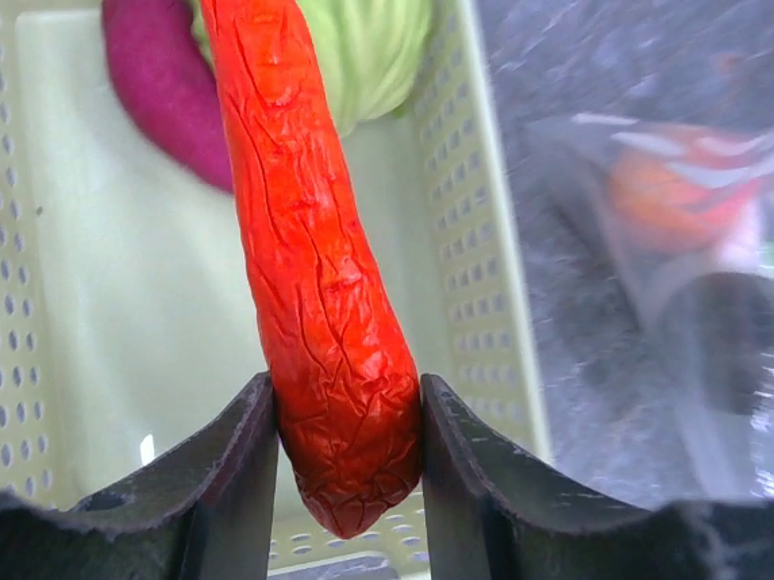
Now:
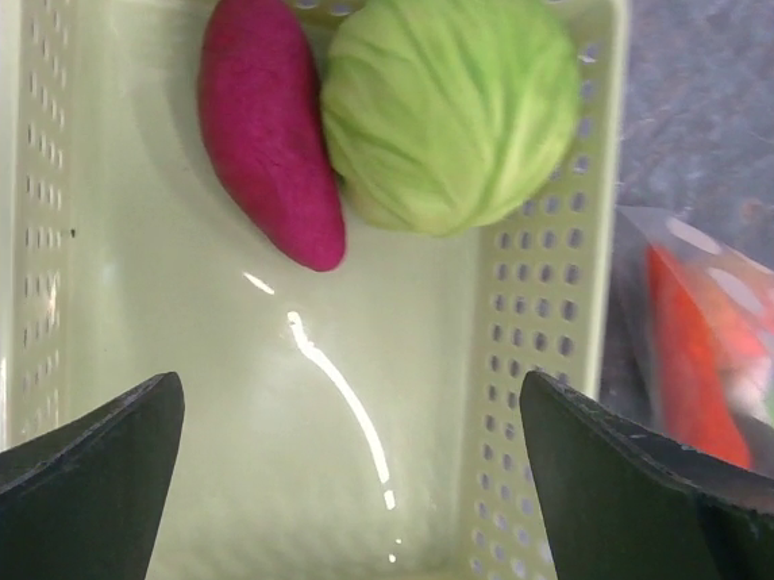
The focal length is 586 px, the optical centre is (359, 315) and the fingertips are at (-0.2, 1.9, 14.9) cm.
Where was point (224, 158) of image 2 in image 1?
[132, 107]
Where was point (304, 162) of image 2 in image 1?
[197, 93]
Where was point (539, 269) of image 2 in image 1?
[454, 161]
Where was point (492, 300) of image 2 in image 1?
[431, 193]
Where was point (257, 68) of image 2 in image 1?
[136, 24]
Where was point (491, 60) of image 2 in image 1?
out of view
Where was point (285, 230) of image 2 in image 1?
[198, 159]
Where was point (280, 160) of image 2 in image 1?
[174, 95]
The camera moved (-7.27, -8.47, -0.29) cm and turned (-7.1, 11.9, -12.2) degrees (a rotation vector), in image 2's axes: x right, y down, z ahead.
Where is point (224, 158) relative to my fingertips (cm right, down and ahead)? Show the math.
Same point in image 1: (132, 107)
Lens distortion: small
Without the rotation = (132, 107) rotated by (7.1, -11.9, 12.2) degrees = (27, -73)
Disparity in y = -73 - 158 = -231 px
Pixels from centre = -73 - 315 = -388 px
Depth = (focal length × move down - pixels from centre × move ahead) / disparity = (586 × (-8.47) - (-388) × (-0.29)) / (-231) = (-4963.42 - 112.52) / (-231) = -5075.94 / (-231) = 22.0 cm
Right of the camera = (x - centre x) × depth / focal length = (224 - 359) × 22.0 / 586 = -5.1 cm
Down from the camera = (y - centre y) × depth / focal length = (158 - 315) × 22.0 / 586 = -5.9 cm
From the fingertips = (right, down, depth) - fingertips = (-5.1, -5.9, 22.0) - (-0.2, 1.9, 14.9) = (-4.9, -7.8, 7.1) cm
Between the fingers? no
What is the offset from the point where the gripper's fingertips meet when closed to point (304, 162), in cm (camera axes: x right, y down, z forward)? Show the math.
Same point in image 1: (197, 93)
Lens distortion: small
Without the rotation = (197, 93) rotated by (7.1, -11.9, 12.2) degrees = (110, -65)
Disparity in y = -65 - 162 = -227 px
Pixels from centre = -65 - 315 = -380 px
Depth = (focal length × move down - pixels from centre × move ahead) / disparity = (586 × (-8.47) - (-380) × (-0.29)) / (-227) = (-4963.42 - 110.2) / (-227) = -5073.62 / (-227) = 22.4 cm
Right of the camera = (x - centre x) × depth / focal length = (304 - 359) × 22.4 / 586 = -2.1 cm
Down from the camera = (y - centre y) × depth / focal length = (162 - 315) × 22.4 / 586 = -5.8 cm
From the fingertips = (right, down, depth) - fingertips = (-2.1, -5.8, 22.4) - (-0.2, 1.9, 14.9) = (-1.9, -7.7, 7.5) cm
Between the fingers? no
